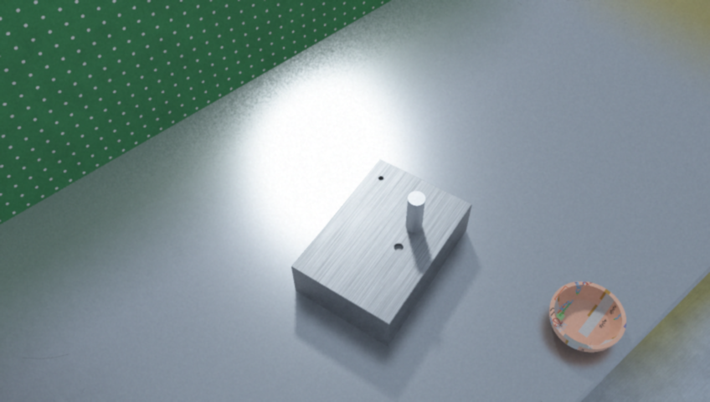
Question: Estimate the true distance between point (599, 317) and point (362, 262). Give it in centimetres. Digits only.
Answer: 24

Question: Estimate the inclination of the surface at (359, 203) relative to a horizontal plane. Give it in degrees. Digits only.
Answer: 0

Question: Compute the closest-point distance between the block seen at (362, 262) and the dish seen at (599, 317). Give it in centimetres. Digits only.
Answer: 11

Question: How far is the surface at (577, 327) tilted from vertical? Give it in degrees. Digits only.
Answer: 90

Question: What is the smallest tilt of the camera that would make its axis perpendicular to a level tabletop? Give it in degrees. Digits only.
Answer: 36

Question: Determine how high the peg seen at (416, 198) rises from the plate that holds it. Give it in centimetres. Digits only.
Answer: 5

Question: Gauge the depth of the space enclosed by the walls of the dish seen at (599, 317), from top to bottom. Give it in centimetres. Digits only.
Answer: 2

